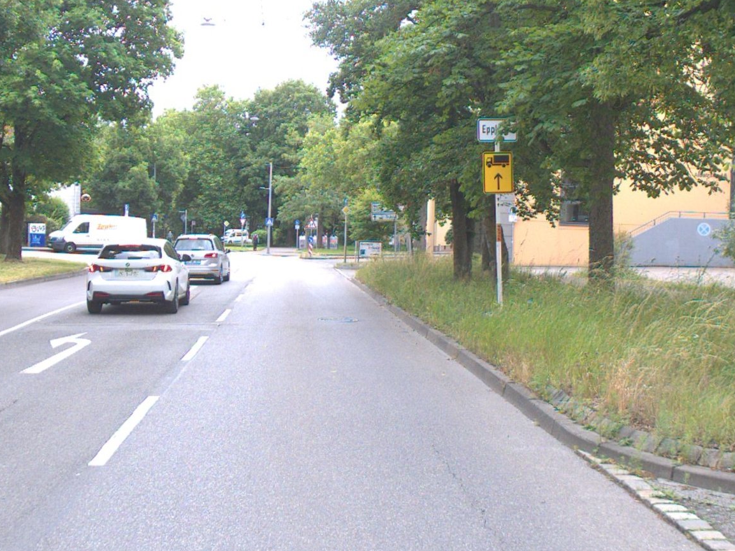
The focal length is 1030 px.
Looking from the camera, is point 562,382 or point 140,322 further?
point 140,322

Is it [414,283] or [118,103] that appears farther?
[118,103]

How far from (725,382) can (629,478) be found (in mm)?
1694

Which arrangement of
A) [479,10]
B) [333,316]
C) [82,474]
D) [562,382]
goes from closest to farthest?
[82,474] < [562,382] < [479,10] < [333,316]

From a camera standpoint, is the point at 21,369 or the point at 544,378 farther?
the point at 21,369

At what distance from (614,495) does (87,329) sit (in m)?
12.5

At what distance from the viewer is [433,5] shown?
1755 cm

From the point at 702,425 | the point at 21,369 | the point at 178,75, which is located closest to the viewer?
the point at 702,425

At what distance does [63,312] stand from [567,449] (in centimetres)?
1516

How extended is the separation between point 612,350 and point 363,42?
16.1 meters

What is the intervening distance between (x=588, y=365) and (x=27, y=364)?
6.81 m

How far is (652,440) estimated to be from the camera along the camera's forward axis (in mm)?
7260

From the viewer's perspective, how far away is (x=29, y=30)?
821 inches

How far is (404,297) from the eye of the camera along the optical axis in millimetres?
22064

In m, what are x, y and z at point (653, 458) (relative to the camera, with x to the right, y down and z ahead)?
(1.90, 1.16, 7.00)

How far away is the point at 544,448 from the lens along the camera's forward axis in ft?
26.1

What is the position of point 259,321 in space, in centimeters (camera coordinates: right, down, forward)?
(-201, 81, 1897)

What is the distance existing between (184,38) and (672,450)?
123 ft

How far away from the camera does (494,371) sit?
11.4 m

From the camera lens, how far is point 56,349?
14.1 meters

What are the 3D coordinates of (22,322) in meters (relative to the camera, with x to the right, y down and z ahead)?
(-6.21, 0.81, 18.33)

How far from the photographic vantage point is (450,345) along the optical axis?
14.5m

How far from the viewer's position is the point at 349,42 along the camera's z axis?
24162mm
